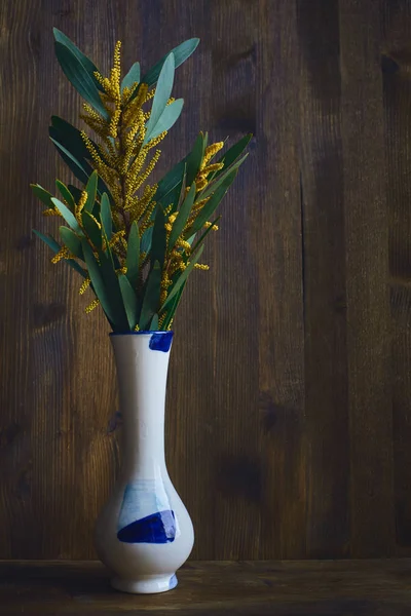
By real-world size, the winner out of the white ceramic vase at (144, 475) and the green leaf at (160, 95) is the white ceramic vase.
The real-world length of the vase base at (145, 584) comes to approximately sixty millimetres.
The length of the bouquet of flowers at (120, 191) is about two hundred seventy-three millimetres.
